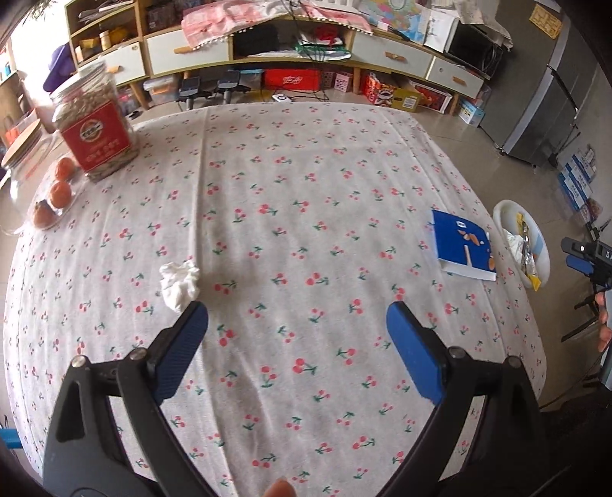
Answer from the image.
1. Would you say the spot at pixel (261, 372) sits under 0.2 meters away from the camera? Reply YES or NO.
YES
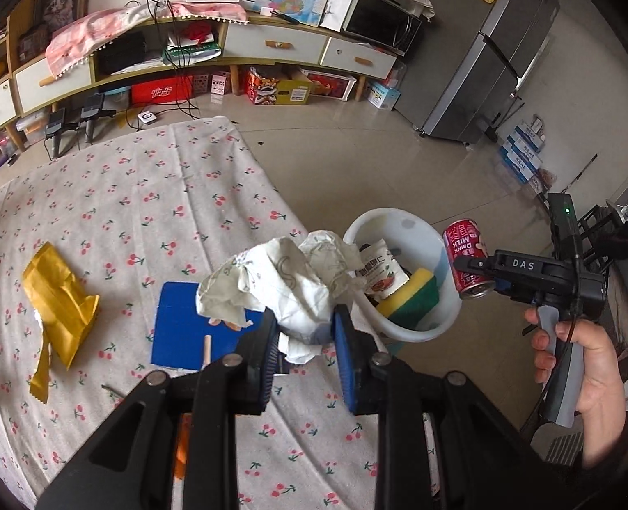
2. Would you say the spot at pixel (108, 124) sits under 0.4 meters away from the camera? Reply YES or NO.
NO
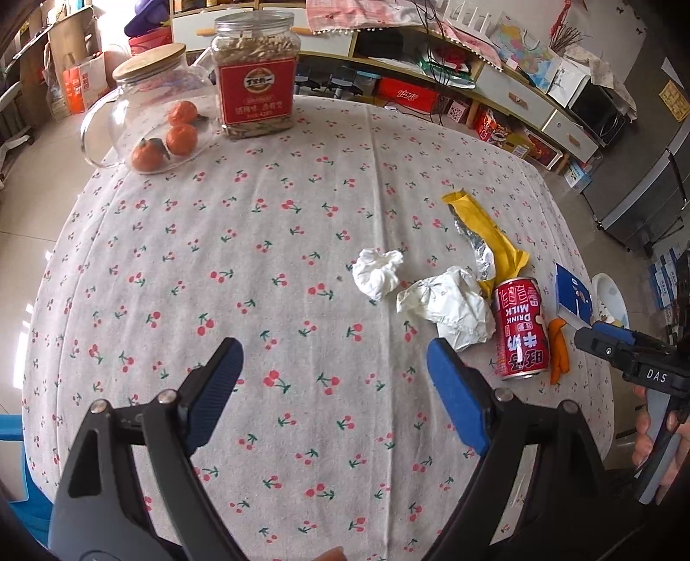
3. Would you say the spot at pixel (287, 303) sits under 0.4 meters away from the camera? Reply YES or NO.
YES
